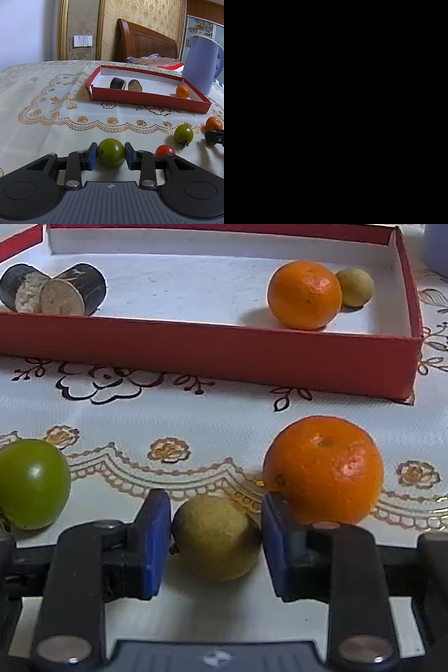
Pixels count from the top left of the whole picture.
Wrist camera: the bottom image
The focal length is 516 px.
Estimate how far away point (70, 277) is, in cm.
31.9
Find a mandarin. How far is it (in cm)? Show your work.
Location: (324, 469)
Edge pixels: (262, 471), (383, 471)
Size in pixels = 383 - 262 = 121 px
Real size: about 4.3 cm
Distance = focal length * real size / size in pixels = 516 * 4.3 / 121 = 18.3 cm
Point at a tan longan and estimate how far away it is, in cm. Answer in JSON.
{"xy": [216, 537], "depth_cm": 15.6}
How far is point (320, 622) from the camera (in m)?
0.147
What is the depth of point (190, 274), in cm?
39.7
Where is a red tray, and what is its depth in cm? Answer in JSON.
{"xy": [160, 350], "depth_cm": 26.6}
